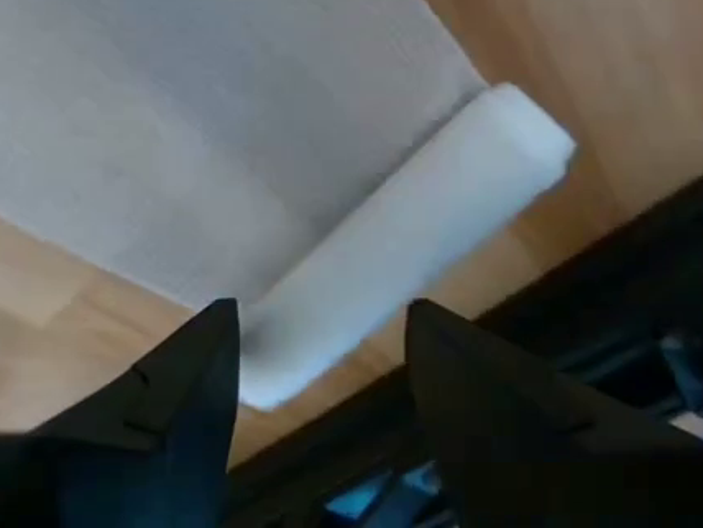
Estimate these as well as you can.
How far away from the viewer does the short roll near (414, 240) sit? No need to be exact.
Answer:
4 inches
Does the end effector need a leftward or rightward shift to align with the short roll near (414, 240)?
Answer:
right
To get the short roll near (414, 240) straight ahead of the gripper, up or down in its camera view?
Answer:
up
